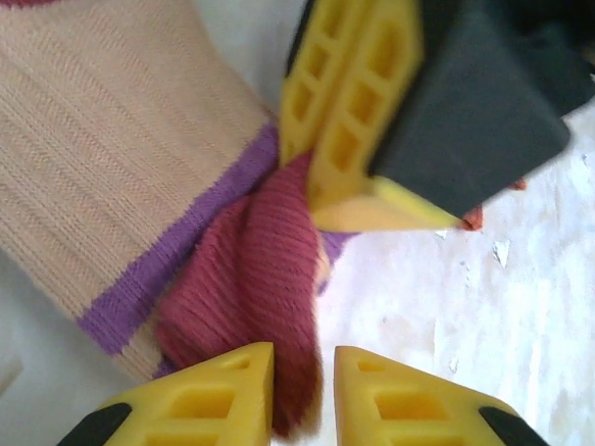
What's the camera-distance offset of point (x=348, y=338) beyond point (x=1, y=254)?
It's 0.046 m deeper.
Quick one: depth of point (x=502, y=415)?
I'd say 0.061 m.
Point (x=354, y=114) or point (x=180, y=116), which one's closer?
Closer: point (x=354, y=114)
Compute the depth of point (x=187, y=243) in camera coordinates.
Depth: 0.104 m.
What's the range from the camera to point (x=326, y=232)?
0.114 m from the camera.
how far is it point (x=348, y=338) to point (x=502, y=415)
Best guess: 0.082 m.
